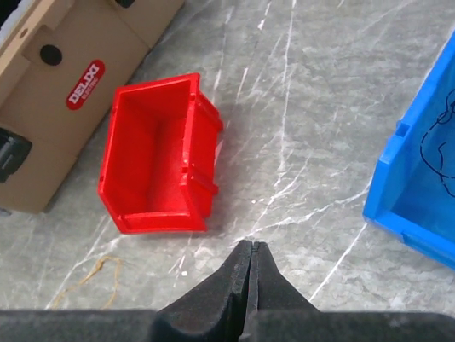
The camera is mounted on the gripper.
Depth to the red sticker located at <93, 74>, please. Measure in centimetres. 50.6 cm
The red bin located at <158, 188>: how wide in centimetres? 13.0 cm
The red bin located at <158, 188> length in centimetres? 18.2 cm
